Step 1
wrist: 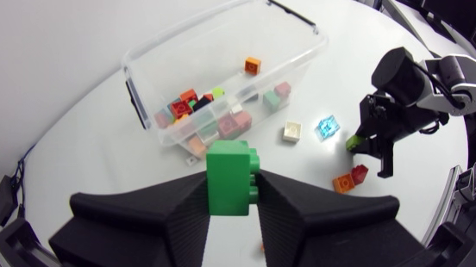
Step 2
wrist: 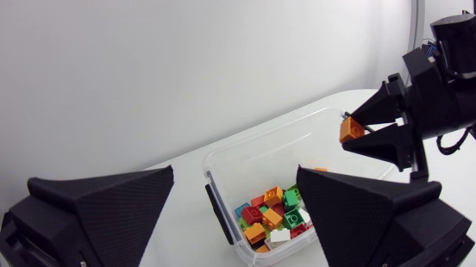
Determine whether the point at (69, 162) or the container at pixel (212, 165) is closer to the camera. The container at pixel (212, 165).
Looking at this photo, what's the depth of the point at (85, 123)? 396 millimetres.
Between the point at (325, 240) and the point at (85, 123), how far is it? 546 millimetres.
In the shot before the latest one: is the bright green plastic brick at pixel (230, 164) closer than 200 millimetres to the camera Yes.
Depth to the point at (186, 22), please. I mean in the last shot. 392 millimetres.
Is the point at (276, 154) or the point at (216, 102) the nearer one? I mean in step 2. The point at (276, 154).
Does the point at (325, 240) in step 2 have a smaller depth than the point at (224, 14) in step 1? Yes.
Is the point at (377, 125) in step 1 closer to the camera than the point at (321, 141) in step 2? Yes.
